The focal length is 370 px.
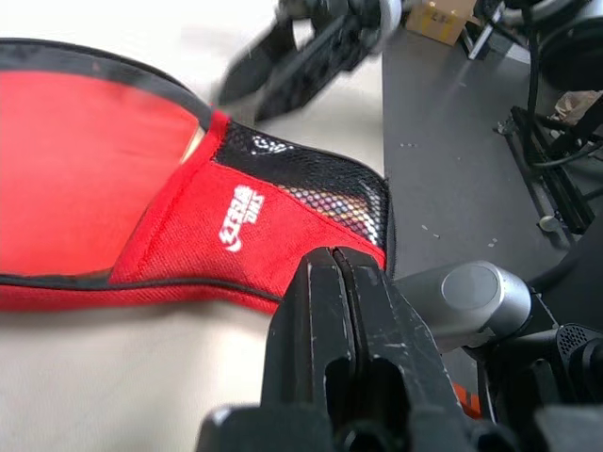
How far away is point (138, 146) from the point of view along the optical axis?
0.668ft

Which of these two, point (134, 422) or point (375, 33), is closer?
point (134, 422)

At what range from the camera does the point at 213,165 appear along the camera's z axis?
19.8 cm

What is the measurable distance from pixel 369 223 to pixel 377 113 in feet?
0.509

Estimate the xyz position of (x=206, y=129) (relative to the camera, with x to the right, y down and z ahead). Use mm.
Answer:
(-56, -59, 221)

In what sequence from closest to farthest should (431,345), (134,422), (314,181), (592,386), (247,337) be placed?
(431,345)
(134,422)
(247,337)
(314,181)
(592,386)

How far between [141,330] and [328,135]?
0.189m

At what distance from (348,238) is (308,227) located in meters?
0.021

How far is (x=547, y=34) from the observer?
0.921 feet

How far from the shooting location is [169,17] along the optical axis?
13.18 inches

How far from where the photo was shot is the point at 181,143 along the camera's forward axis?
0.698ft

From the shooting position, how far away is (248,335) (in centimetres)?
16.8

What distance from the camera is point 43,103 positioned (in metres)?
0.203

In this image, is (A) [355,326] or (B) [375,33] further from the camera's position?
(B) [375,33]

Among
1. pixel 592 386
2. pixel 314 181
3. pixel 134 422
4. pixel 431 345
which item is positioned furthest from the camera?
pixel 592 386

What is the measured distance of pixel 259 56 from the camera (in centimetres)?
25.7

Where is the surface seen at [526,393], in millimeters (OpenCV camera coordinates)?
(189, 139, 307)

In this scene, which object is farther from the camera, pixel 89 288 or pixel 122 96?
pixel 122 96

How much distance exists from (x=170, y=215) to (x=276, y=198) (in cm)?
5.2

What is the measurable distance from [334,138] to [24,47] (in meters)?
0.204

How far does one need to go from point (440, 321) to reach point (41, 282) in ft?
1.151

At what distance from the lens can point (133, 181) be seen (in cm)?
18.5

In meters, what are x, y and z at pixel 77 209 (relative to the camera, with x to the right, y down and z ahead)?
(-0.100, -0.008, 0.166)
